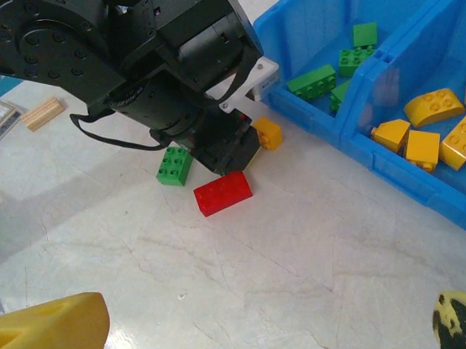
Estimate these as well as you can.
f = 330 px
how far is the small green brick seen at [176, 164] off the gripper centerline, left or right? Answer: Left by 11.4 cm.
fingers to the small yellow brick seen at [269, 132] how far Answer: 32.6 cm.
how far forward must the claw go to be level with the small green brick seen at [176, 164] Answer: 31.6 cm.
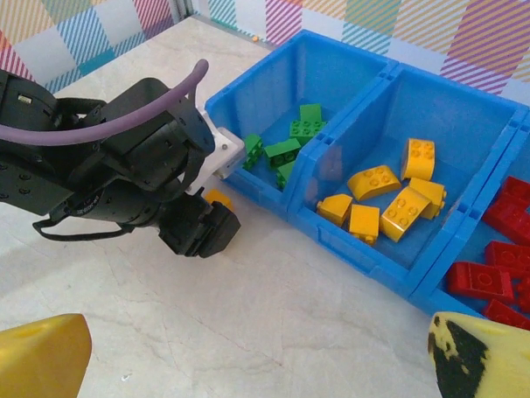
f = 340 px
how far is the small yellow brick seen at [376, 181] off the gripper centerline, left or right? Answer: Right by 15.4 cm.
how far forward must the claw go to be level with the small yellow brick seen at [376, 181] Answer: 33.7 cm.
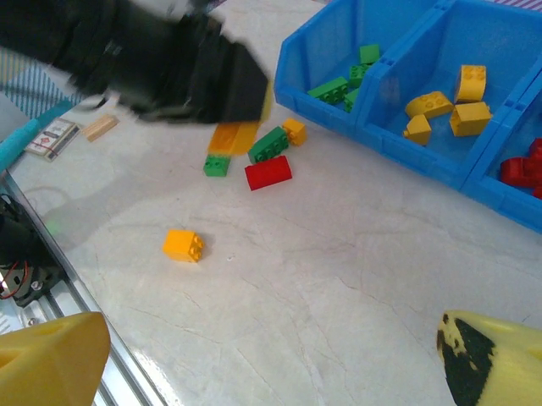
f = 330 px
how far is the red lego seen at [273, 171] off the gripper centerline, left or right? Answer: Right by 0.7 cm.
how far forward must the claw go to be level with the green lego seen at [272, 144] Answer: 41.5 cm.
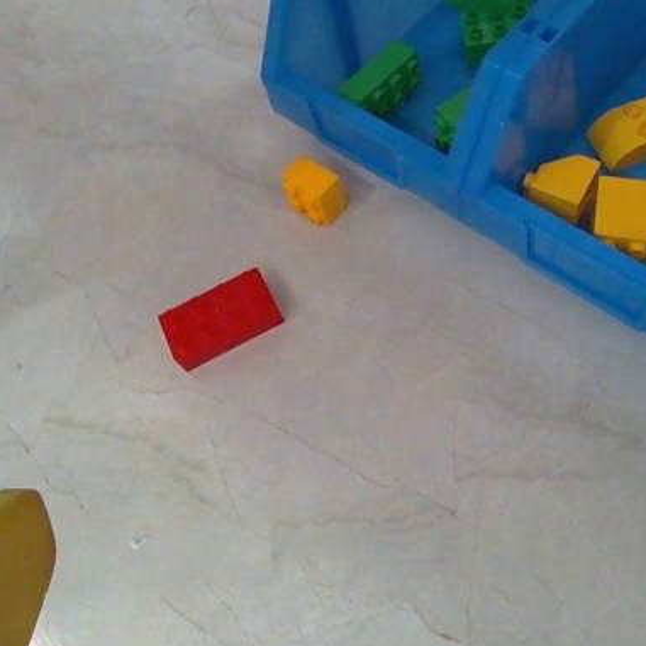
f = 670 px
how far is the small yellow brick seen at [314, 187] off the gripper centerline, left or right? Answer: Left by 3.5 cm.
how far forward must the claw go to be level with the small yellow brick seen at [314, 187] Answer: 30.8 cm.
